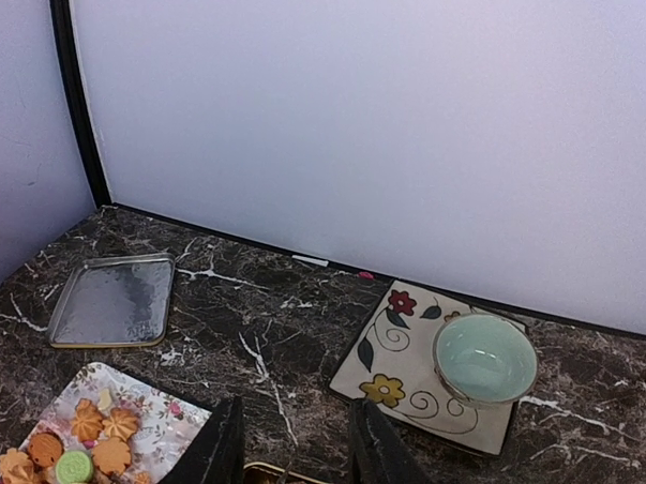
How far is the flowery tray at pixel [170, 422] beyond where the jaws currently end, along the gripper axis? 15.5 centimetres from the fingertips.
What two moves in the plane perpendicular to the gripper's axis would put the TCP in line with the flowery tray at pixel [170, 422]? The gripper should go 13.4 centimetres to the left and 24.8 centimetres down.
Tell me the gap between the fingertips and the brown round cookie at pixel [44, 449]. Close to 37.9 centimetres.
